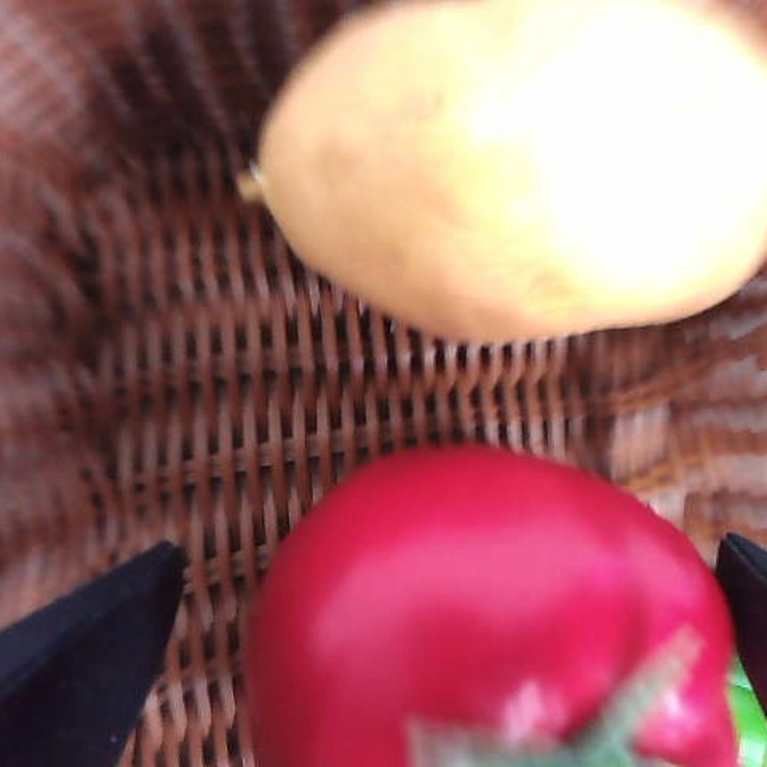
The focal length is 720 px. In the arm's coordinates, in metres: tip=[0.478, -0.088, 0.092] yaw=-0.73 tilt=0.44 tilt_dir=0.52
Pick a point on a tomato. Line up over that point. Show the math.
Tomato: pixel (489, 614)
Spot straight below the gripper: (458, 559)
Offset right in the image: about 0.000 m
Offset up in the image: about -0.003 m
Image right, in the arm's axes = (cos(yaw), sin(yaw)) = (cos(-0.73), sin(-0.73)) = (0.745, -0.667)
Image up, in the arm's axes = (-sin(yaw), cos(yaw)) = (0.667, 0.745)
Move = offset right * image right + offset up * image up = 0.000 * (0.745, -0.667) + (-0.003) * (0.667, 0.745) = (-0.002, -0.002) m
New position = tip + move = (0.478, -0.088) + (-0.002, -0.002) = (0.476, -0.090) m
Length of the move = sqrt((-0.002)^2 + (-0.002)^2) = 0.003 m
Lined up before the move (within 0.02 m)? 0.003 < 0.02, so yes
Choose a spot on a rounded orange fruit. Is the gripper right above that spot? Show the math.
Rounded orange fruit: pixel (529, 160)
Spot straight below the gripper: (458, 559)
Offset right in the image: about 0.008 m
Offset up in the image: about 0.062 m
Image right, in the arm's axes = (cos(yaw), sin(yaw)) = (cos(-0.73), sin(-0.73)) = (0.745, -0.667)
Image up, in the arm's axes = (-sin(yaw), cos(yaw)) = (0.667, 0.745)
Move = offset right * image right + offset up * image up = 0.008 * (0.745, -0.667) + 0.062 * (0.667, 0.745) = (0.047, 0.041) m
New position = tip + move = (0.478, -0.088) + (0.047, 0.041) = (0.525, -0.047) m
Length of the move = sqrt(0.047^2 + 0.041^2) = 0.062 m
Lined up (within 0.02 m)? 0.062 >= 0.02, so no
